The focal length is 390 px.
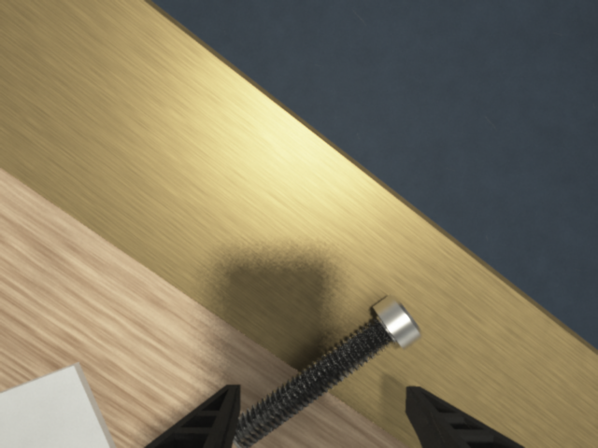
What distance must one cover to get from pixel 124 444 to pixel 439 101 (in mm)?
812

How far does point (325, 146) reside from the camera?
14.7cm

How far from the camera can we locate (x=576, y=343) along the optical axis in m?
0.152

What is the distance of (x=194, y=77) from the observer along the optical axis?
0.145 metres

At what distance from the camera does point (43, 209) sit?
148 mm

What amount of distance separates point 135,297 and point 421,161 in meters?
0.748

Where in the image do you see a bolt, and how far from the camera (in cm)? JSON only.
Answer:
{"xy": [328, 371], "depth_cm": 13.9}

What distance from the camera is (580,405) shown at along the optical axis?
0.154 meters

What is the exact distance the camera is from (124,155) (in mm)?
147

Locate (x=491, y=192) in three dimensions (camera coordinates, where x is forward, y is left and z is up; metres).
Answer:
(0.815, -0.398, 0.065)

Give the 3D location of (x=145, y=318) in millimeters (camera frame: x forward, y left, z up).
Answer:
(151, 59, -36)

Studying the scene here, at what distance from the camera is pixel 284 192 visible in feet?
0.485

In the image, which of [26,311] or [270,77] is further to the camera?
[270,77]

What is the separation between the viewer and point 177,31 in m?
0.144

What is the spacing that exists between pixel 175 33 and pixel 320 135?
0.065 meters

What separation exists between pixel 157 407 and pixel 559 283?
90.7 cm

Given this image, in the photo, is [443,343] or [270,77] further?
[270,77]
